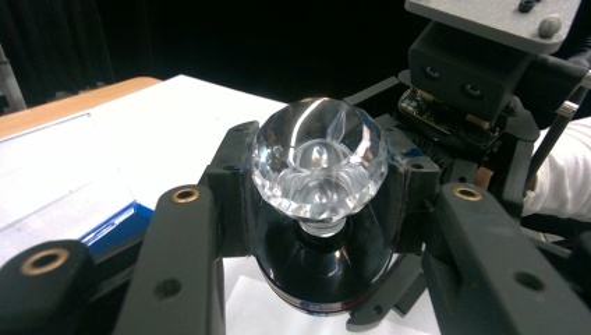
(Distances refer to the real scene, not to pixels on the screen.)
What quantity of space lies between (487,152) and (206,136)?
0.350 m

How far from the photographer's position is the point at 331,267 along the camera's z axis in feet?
0.342

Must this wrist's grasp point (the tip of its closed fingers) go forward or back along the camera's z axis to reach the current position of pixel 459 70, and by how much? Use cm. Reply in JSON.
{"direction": "forward", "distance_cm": 2.5}

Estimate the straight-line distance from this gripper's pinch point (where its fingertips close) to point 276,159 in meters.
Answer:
0.025

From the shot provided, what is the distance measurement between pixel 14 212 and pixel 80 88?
2.183 meters

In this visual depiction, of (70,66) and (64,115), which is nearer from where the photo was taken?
(64,115)

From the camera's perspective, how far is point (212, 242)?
0.064 m

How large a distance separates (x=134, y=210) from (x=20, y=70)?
1.976 meters

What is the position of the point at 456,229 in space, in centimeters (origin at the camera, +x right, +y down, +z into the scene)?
(3.5, 1.3, 6.5)

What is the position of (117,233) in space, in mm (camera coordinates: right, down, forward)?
(-140, 52, 237)

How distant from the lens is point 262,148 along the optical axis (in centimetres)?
8.8

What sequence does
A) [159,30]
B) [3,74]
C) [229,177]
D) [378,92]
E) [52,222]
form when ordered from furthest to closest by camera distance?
[3,74]
[159,30]
[52,222]
[378,92]
[229,177]

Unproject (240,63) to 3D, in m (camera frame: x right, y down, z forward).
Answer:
(-0.189, -0.355, 1.028)

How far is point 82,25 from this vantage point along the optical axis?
180.8 centimetres

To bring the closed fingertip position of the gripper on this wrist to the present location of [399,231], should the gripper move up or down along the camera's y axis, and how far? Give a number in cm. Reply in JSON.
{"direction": "down", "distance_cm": 2.3}

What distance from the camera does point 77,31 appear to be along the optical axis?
1.819 meters

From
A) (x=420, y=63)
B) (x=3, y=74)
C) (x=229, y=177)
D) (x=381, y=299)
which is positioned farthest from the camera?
(x=3, y=74)

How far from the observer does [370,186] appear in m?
0.082

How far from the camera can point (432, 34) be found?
13.9cm

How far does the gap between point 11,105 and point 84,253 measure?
184.1cm

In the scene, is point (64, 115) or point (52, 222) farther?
point (64, 115)

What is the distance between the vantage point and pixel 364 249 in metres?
0.106

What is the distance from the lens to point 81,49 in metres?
1.893

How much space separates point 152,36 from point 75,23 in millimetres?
1037

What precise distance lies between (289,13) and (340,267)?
931 millimetres

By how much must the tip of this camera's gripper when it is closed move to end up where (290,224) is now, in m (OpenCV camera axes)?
(-0.007, 0.025, 0.003)
